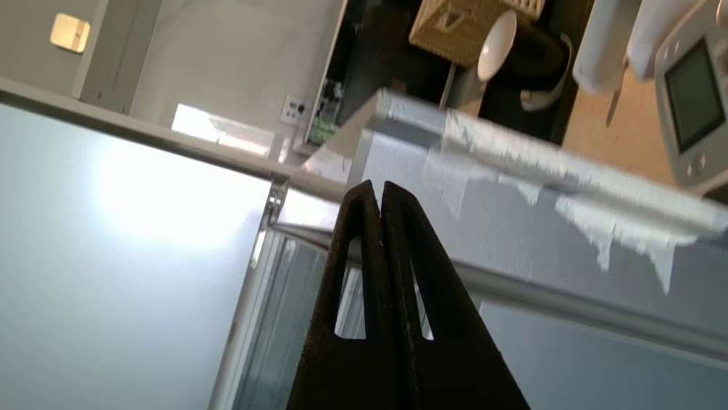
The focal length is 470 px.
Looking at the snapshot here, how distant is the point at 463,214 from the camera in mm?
191

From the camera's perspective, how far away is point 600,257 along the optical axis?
0.682 feet

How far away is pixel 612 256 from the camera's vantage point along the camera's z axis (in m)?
0.21

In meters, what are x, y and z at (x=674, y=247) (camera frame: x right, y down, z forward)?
(0.142, 0.020, 0.219)

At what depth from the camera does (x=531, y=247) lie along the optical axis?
7.79 inches

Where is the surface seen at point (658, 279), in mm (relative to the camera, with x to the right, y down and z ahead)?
(134, 34, 217)

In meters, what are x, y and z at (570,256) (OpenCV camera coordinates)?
(0.088, 0.022, 0.204)

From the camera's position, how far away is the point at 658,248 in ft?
0.71

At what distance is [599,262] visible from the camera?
20.8 centimetres

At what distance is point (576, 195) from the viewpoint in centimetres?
20.0

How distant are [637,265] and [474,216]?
8.4 cm

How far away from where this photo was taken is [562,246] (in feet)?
0.66

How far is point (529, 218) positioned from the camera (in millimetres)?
197
